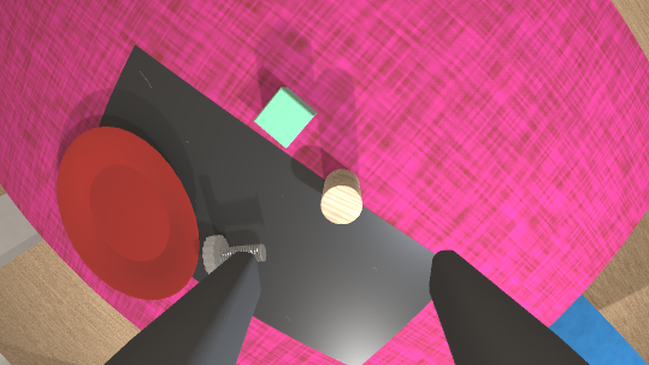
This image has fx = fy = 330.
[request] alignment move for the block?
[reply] Jog 5.2cm left and 2.7cm up.
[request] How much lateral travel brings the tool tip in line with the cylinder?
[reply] 0.2cm left to line up with the cylinder.
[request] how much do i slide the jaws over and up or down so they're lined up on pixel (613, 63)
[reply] Move the gripper 34.4cm right and 10.6cm up.
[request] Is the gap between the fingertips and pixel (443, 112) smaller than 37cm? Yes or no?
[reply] yes
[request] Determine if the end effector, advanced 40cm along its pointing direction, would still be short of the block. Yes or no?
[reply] no
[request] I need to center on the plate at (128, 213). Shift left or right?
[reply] Left, I think.
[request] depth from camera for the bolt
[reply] It's 33.0cm away.
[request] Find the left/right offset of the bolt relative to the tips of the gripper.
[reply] I'd say 13.4cm left.
